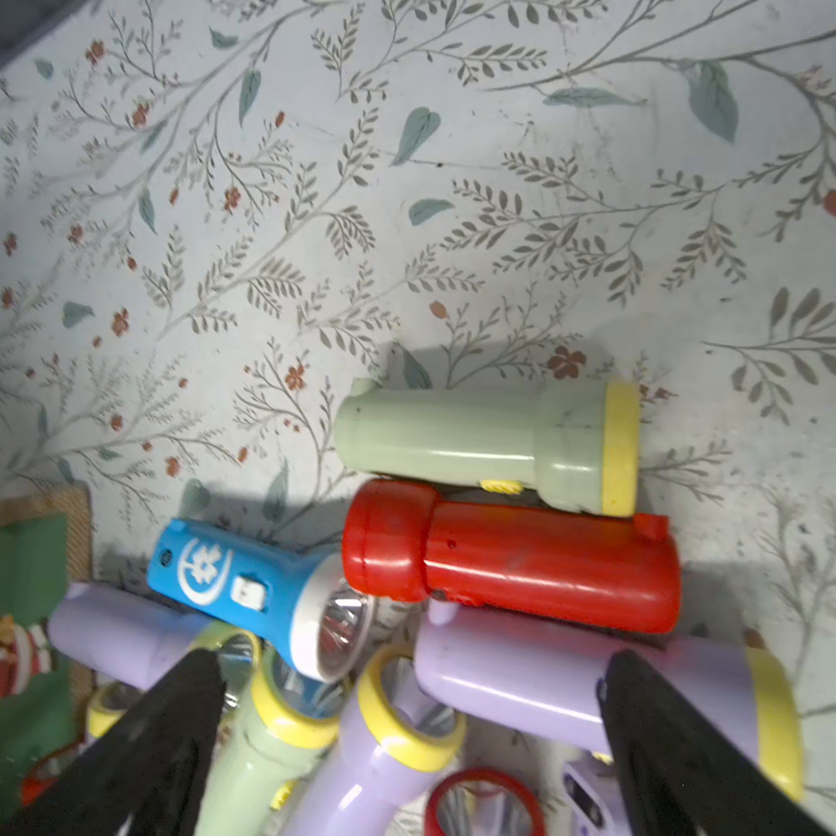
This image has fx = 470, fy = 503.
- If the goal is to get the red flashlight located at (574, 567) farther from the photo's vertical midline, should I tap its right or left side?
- left
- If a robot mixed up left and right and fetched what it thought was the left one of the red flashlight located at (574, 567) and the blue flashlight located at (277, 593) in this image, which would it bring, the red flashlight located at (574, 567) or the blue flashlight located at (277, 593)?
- the red flashlight
